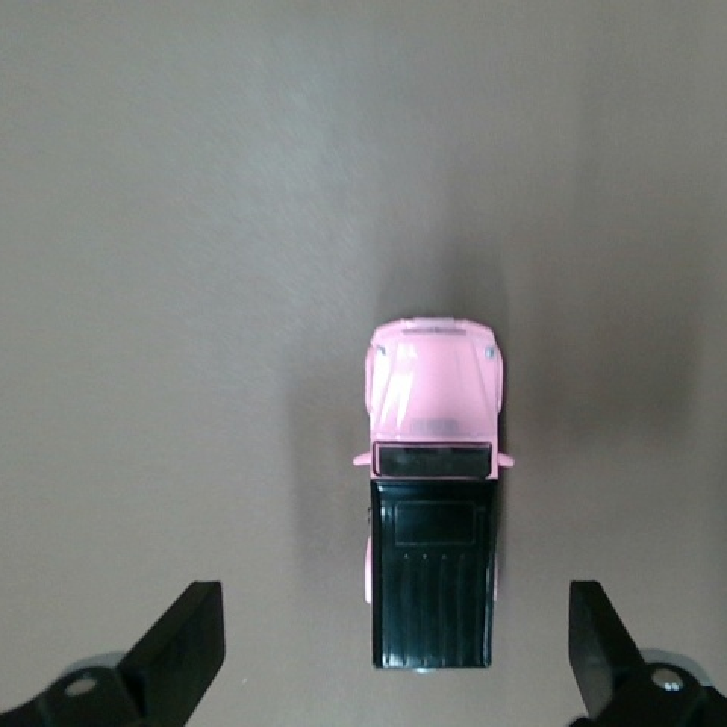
Which way and how far, horizontally and vertically, to line the fingers up with the pink jeep toy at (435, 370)? No need to be exact.
Right by 0 inches; up by 2 inches

